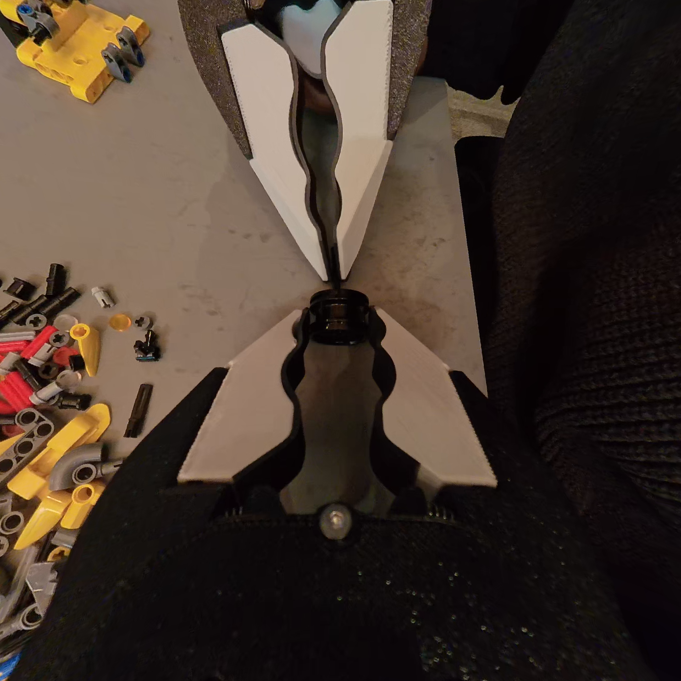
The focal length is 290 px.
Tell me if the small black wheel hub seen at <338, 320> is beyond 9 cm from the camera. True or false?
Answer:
true
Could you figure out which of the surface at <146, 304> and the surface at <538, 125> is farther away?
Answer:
That's the surface at <538, 125>.
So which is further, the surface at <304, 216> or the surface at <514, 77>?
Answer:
The surface at <514, 77>, I'd say.
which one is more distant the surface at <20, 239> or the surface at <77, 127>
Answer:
The surface at <77, 127> is further.
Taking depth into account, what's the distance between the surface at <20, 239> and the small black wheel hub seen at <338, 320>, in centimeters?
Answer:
15.9 cm
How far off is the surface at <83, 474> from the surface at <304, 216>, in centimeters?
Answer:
They're about 14.3 cm apart.
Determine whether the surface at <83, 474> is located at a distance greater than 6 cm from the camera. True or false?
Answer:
true
